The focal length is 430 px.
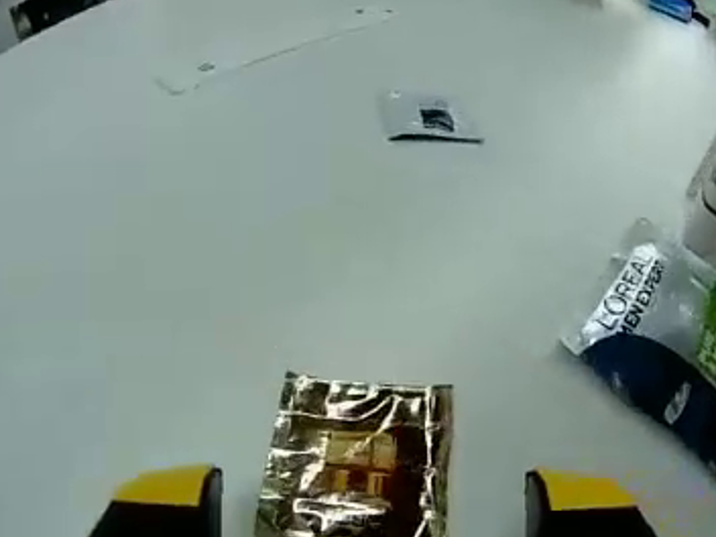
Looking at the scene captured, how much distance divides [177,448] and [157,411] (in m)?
0.018

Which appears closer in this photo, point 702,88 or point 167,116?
point 167,116

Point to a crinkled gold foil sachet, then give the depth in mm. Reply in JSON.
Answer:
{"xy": [359, 464], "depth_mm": 139}

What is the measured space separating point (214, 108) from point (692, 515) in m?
0.375

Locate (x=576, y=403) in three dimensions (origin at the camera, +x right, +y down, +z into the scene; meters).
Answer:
(0.088, 0.054, 0.151)

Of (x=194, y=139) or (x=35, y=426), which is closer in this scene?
(x=35, y=426)

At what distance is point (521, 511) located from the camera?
12.6 centimetres

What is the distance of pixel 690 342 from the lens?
160 millimetres

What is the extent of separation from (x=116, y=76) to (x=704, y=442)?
52.9 cm

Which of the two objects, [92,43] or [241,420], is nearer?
[241,420]

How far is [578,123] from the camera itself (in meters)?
0.289

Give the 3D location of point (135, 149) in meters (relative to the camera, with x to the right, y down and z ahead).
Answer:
(-0.155, -0.083, 0.262)

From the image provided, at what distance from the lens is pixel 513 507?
0.417 feet

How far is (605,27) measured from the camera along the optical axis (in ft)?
1.665

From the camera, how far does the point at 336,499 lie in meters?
0.131

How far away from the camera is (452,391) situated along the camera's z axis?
0.157m

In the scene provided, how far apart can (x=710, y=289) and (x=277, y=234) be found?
24.0 cm

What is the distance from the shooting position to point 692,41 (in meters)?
0.603
